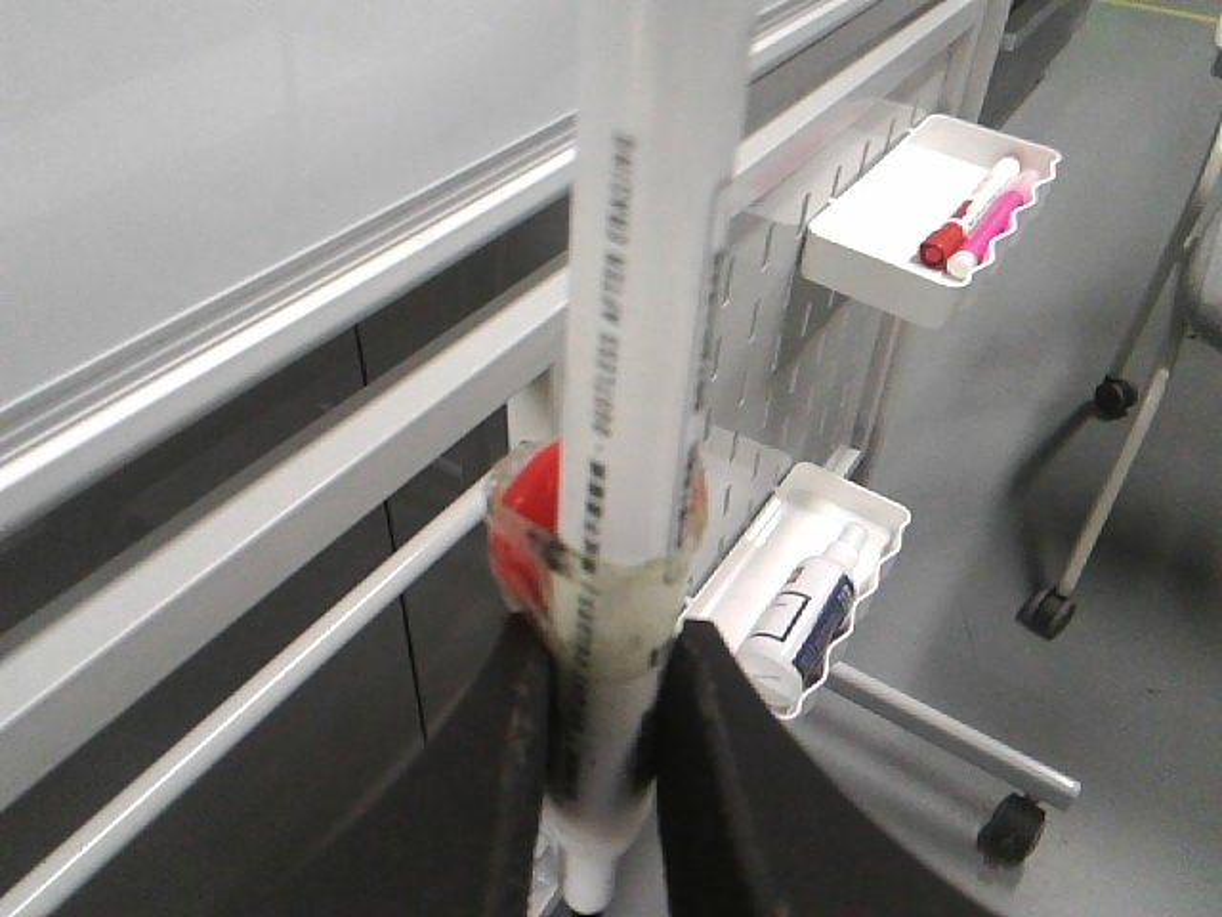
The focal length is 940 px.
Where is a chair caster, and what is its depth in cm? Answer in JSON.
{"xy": [1007, 839], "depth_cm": 92.4}
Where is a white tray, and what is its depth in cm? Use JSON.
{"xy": [863, 239], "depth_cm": 50.5}
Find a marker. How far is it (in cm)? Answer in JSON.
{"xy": [951, 234], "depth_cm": 50.7}
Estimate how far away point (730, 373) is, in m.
0.473
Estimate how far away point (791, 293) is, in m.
0.505
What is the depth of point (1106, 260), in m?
1.843
